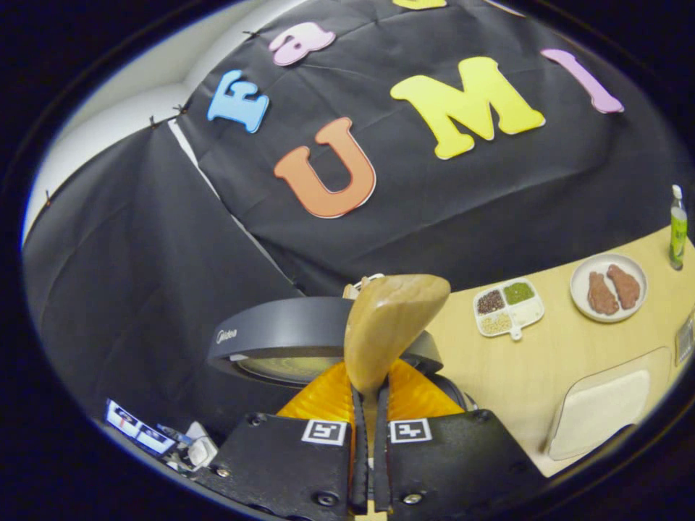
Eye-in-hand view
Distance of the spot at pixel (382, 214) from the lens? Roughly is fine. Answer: 66 centimeters
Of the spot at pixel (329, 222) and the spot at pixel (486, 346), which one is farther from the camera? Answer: the spot at pixel (329, 222)
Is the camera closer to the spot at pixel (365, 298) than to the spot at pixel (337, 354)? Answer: yes
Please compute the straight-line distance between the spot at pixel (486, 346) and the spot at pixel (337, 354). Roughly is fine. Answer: 44 centimeters
